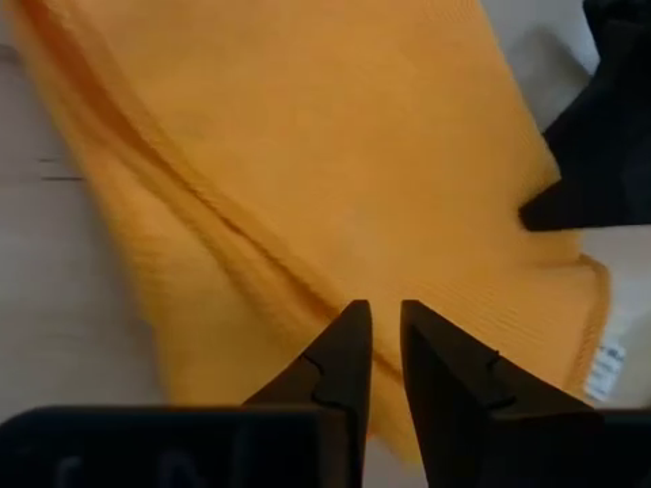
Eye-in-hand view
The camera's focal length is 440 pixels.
Q: depth of the spot at (332, 237)
A: 5.8 in.
Q: From the camera's point of view, which is nearer: the spot at (94, 121) or the spot at (457, 122)?
A: The spot at (94, 121).
Q: Work out how far the spot at (457, 122) is from the spot at (558, 374).
A: 4.8 in.
Q: How do the spot at (417, 462) and the spot at (79, 34) compare, which is closer to the camera?
A: The spot at (79, 34).
Q: The spot at (417, 462) to the spot at (94, 121), how far?
A: 6.1 in.
Q: Kindly provide the distance between the spot at (468, 25) and the spot at (79, 34).
A: 5.5 in.
Q: What's the z-distance of the spot at (558, 374) from the camera?
A: 7.5 in.
Q: Does the gap between the lens and the spot at (468, 25) exceed 20 in? Answer yes or no.
A: No.
